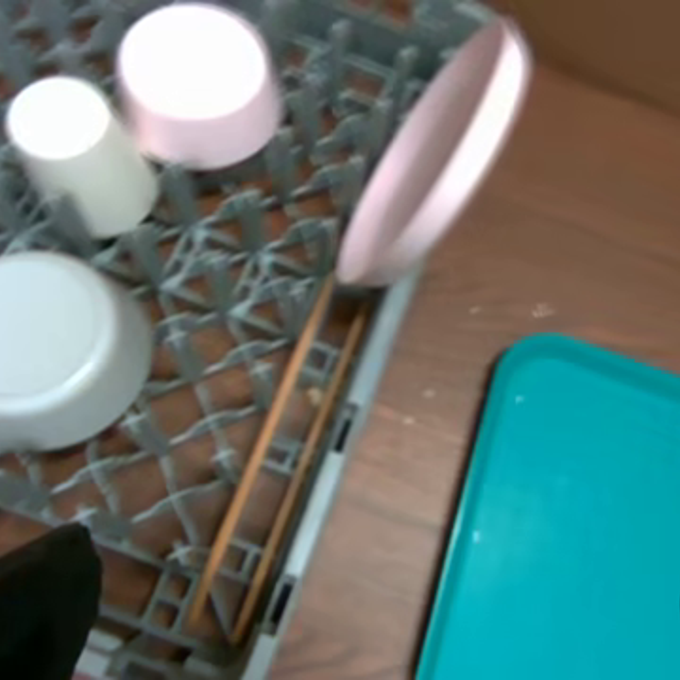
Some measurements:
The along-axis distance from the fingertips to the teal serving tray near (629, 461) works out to 30.6 centimeters.
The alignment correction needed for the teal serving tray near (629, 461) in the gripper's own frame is 17.8 centimeters right and 21.4 centimeters down.
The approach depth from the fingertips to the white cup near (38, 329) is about 23.0 centimeters.
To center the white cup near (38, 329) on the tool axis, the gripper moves 19.4 centimeters left and 6.8 centimeters down.
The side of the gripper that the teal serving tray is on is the right.
